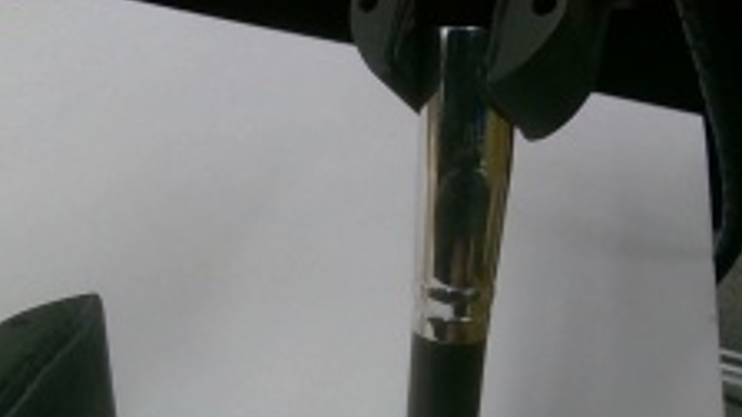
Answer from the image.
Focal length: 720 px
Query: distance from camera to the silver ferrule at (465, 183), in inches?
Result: 3.8 inches.
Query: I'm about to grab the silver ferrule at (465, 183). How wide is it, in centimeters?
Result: 1.1 centimeters.
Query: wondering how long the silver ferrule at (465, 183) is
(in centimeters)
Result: 4.3 centimeters.
